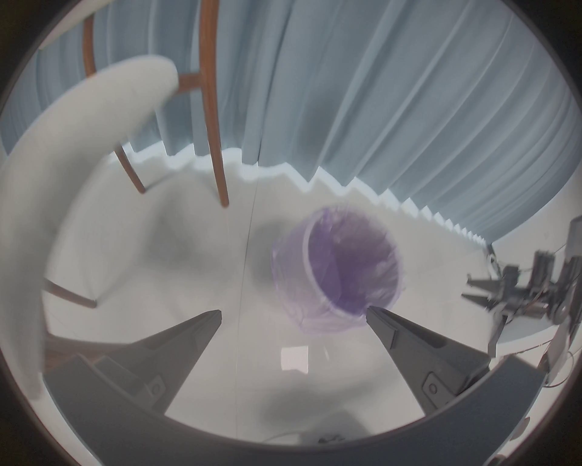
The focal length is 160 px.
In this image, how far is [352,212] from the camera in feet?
1.062

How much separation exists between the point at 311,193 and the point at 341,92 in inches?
15.53

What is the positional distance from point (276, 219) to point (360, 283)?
1.138 ft

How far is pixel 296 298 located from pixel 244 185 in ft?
1.550

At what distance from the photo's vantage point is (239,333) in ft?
1.183

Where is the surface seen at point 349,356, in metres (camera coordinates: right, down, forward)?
(0.183, 0.386, 0.396)

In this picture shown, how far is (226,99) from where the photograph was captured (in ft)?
1.298

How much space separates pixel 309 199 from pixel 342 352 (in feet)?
1.854

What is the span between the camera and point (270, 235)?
515 mm

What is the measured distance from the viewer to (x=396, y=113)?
369 millimetres

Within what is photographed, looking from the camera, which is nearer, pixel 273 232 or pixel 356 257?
pixel 356 257

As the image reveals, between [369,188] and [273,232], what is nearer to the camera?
[273,232]

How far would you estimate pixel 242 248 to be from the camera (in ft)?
1.535

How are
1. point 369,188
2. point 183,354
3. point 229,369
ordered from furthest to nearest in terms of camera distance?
point 369,188, point 229,369, point 183,354

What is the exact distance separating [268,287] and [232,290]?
0.105m

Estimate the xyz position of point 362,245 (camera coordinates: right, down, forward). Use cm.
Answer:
(16.9, 2.9, 35.1)

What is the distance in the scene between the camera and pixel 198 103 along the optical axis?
0.359 m

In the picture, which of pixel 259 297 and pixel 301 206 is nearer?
pixel 259 297

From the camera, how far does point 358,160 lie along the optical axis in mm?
567

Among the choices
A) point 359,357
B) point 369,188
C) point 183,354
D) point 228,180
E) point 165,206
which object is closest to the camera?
point 183,354

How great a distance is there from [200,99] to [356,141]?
56.3cm

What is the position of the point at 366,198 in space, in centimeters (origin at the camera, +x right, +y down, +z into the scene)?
(38.5, -17.8, 74.9)

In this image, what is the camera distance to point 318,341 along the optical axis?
1.313ft
